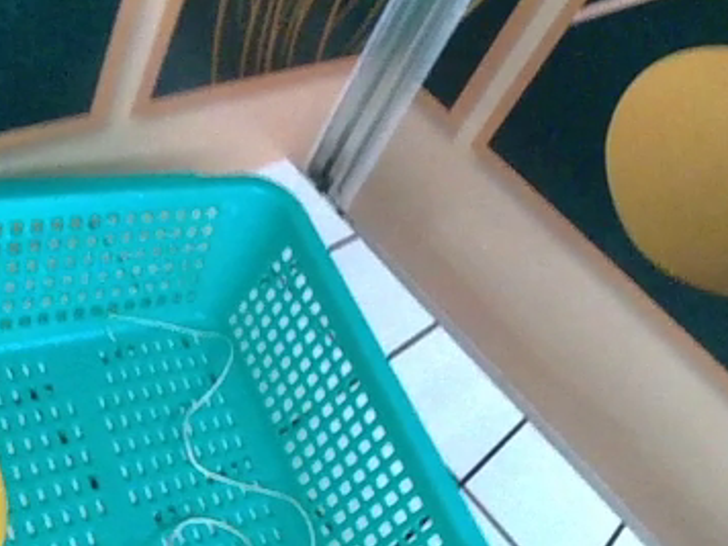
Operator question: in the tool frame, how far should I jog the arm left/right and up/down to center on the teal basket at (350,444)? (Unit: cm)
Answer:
2.3 centimeters to the left / 26.3 centimeters down.
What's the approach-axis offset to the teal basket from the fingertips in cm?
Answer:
Approx. 27.4 centimeters.
